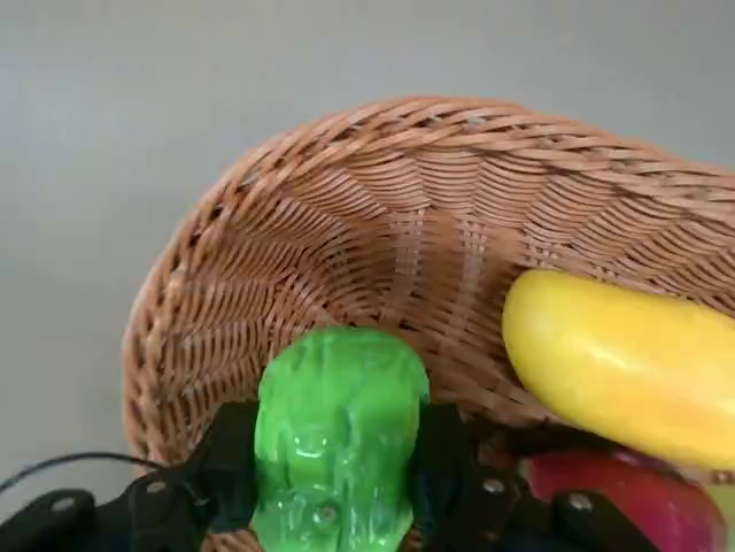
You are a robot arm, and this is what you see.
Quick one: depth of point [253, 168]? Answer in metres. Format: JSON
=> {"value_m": 0.16}
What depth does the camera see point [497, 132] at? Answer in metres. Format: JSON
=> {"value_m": 0.15}
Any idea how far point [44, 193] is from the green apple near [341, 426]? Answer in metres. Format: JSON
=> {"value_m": 0.23}
